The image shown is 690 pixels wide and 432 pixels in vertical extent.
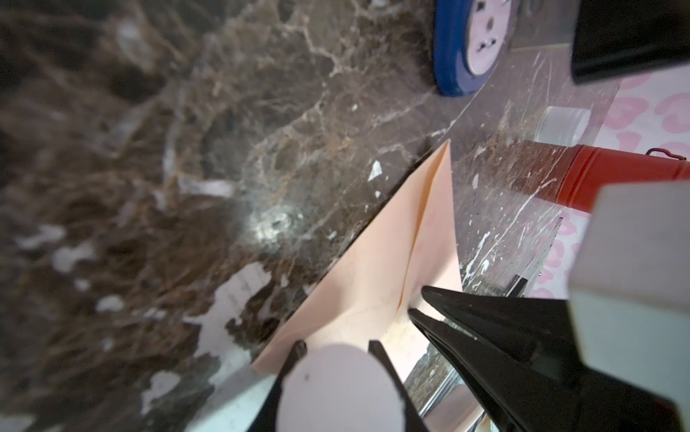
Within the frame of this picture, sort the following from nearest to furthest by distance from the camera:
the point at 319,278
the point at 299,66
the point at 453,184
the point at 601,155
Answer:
the point at 299,66, the point at 319,278, the point at 453,184, the point at 601,155

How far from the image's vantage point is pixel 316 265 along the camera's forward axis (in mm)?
85

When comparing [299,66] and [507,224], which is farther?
[507,224]

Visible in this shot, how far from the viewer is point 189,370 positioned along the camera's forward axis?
0.068 meters

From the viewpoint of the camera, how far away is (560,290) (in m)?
0.628

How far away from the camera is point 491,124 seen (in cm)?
13.5

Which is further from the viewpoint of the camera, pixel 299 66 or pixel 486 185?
pixel 486 185

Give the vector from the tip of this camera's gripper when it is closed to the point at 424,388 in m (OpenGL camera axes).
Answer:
(0.101, -0.130, -0.177)

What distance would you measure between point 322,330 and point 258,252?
0.050 metres

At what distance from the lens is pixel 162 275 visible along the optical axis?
5.5cm

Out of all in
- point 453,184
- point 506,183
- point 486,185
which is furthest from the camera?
point 506,183

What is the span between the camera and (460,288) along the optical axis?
20.8 centimetres

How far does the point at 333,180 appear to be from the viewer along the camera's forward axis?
0.251ft

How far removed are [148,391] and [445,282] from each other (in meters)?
0.174

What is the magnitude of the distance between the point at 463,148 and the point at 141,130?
0.130 meters

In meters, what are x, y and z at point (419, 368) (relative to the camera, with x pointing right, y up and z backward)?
(0.079, -0.133, -0.225)

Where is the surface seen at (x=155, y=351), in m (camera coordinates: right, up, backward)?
(-0.045, -0.032, -0.060)

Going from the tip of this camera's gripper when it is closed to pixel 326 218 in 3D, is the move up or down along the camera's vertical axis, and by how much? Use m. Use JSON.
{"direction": "up", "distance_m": 0.050}

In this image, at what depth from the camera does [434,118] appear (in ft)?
0.323

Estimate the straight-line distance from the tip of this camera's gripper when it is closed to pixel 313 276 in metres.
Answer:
0.032

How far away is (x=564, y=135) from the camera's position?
182mm

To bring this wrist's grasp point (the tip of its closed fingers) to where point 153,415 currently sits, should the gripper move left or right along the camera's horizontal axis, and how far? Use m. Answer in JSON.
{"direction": "left", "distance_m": 0.048}

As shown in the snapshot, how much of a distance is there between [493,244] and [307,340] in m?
0.215

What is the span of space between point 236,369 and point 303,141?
0.071 meters

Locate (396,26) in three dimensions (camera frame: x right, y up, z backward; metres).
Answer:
(0.018, 0.052, -0.071)

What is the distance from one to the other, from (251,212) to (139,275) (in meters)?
0.026
